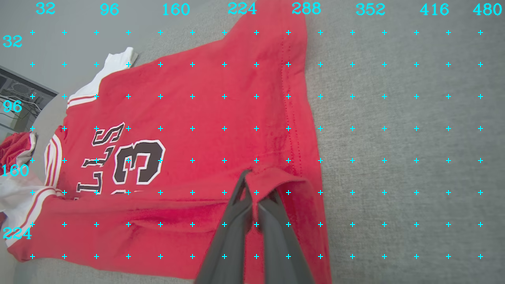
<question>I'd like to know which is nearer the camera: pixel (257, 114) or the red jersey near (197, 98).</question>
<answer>Pixel (257, 114) is the nearer one.</answer>
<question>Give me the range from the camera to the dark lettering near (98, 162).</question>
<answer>Roughly 21.6 cm from the viewpoint.</answer>
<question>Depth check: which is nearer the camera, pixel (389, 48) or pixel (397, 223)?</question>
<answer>Pixel (397, 223) is the nearer one.</answer>
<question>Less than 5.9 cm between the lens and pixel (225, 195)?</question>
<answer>no</answer>
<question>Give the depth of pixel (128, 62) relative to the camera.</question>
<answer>Roughly 26.3 cm from the viewpoint.</answer>
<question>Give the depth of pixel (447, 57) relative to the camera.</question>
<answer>Pixel (447, 57) sits about 10.6 cm away.</answer>
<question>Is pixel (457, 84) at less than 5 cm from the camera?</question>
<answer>no</answer>
